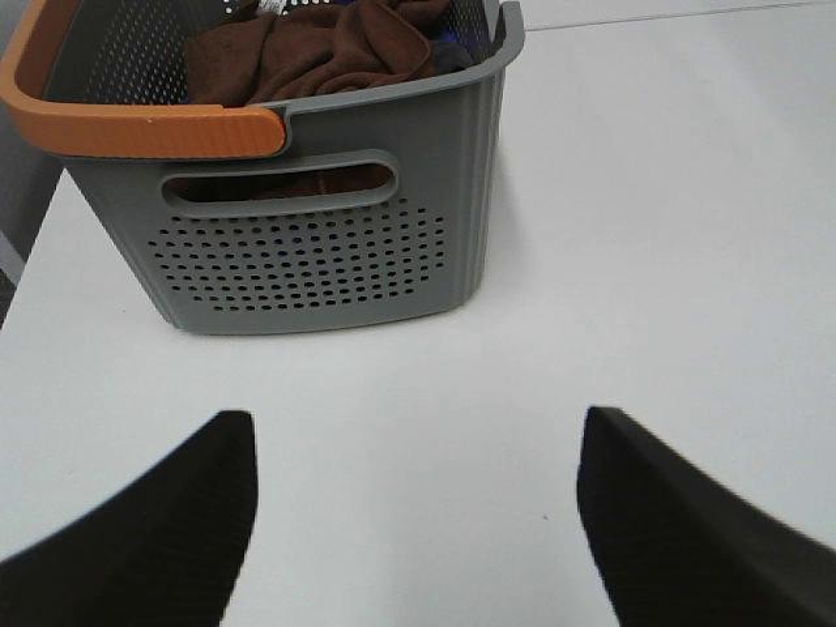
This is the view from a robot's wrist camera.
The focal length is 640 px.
Input: Please identify whether the grey perforated basket at (328, 247) or the towel at (314, 51) is closer to the gripper's fingertips.
Output: grey perforated basket
Input: To reach the orange handle at (144, 129) in this image, which way should the grey perforated basket at (328, 247) go vertically?
Output: up
Input: From the camera's perspective, does the hand sit right or left of the orange handle at (144, 129)?
Output: right
